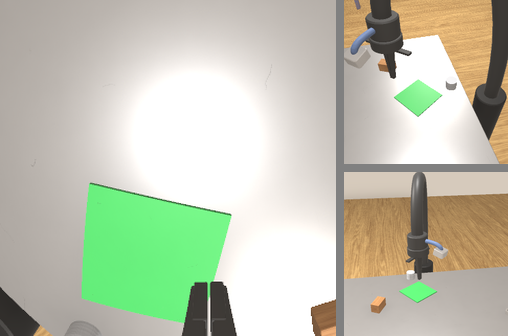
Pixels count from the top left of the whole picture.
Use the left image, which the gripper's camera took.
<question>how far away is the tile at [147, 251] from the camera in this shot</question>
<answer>23.0 centimetres</answer>
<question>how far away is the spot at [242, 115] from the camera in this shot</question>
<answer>20.3 centimetres</answer>
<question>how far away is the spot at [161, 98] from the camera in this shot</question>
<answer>20.8 centimetres</answer>
